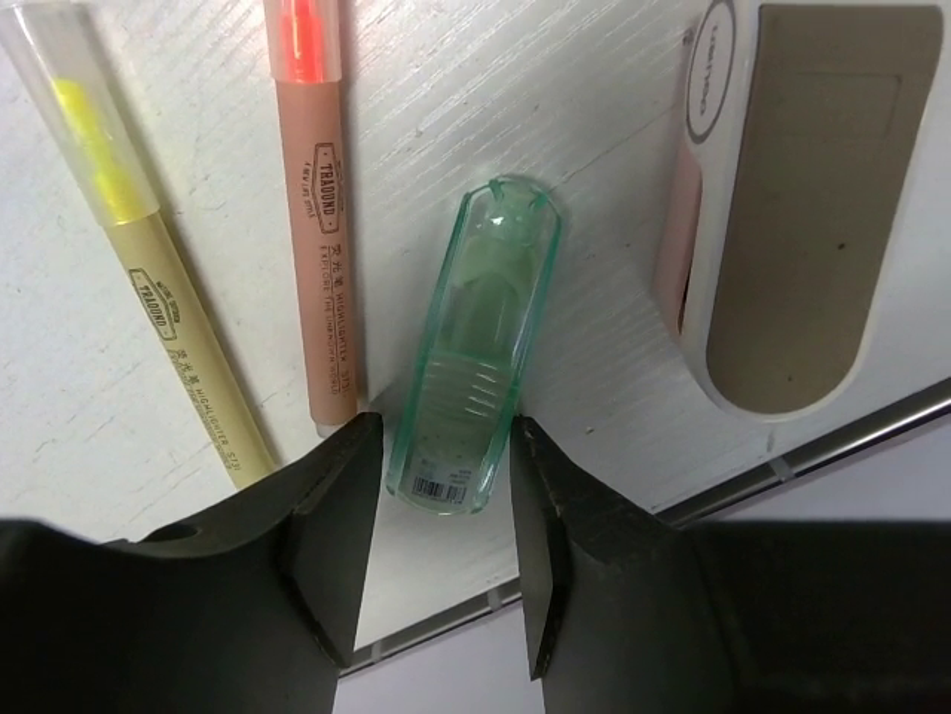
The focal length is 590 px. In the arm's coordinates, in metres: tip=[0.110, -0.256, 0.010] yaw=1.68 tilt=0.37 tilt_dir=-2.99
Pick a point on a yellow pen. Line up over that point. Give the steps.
Yellow pen: at (48, 43)
Going straight down, the gripper lands at: (443, 428)
Offset right in the picture ~ -0.070 m
Offset up in the picture ~ 0.087 m
Picture right, in the arm's axes = (cos(yaw), sin(yaw)) = (cos(1.68), sin(1.68)) = (-0.109, 0.994)
Picture up, in the arm's axes = (-sin(yaw), cos(yaw)) = (-0.994, -0.109)
Move = offset right * picture right + offset up * picture up = -0.070 * (-0.109, 0.994) + 0.087 * (-0.994, -0.109) = (-0.079, -0.079) m
Target = tip + move = (0.110, -0.256) + (-0.079, -0.079) = (0.031, -0.335) m
Length of the move = sqrt((-0.079)**2 + (-0.079)**2) = 0.112 m
Lined up before the move (within 0.02 m)? 0.112 >= 0.02, so no
